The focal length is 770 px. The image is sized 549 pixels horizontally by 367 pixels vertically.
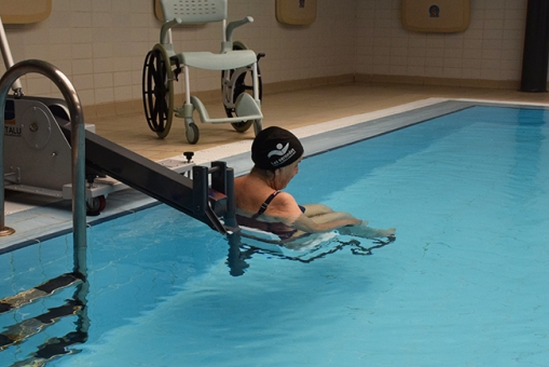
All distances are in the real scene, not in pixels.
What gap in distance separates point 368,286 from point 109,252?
3.31 feet

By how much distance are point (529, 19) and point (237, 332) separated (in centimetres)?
858

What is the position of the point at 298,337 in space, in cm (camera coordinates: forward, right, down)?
(232, 7, 46)

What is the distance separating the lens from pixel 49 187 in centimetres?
345

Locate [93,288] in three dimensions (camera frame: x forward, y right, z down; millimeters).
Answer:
(2609, -618, 359)

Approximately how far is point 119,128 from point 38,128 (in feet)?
8.89

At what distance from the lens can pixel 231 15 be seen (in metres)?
8.43

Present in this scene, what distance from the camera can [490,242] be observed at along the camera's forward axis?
10.9ft

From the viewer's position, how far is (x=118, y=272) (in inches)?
110

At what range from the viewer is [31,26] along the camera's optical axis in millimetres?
6003

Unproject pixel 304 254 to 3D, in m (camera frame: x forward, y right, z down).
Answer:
(2.98, 0.12, 0.27)

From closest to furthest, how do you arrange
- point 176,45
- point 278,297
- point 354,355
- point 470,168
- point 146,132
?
point 354,355, point 278,297, point 470,168, point 146,132, point 176,45

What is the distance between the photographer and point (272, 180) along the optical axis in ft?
9.90

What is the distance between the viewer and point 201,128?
6303 mm

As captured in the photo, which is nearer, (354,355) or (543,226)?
(354,355)

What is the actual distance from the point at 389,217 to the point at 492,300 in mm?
1075

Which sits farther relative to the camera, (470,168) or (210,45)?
(210,45)

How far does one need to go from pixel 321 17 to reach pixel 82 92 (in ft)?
15.8

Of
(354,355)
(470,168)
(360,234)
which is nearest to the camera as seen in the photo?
(354,355)

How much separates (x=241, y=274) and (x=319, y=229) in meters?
0.38

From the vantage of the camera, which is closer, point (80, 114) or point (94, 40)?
point (80, 114)

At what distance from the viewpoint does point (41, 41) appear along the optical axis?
20.0 feet

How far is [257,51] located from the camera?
9.09 m
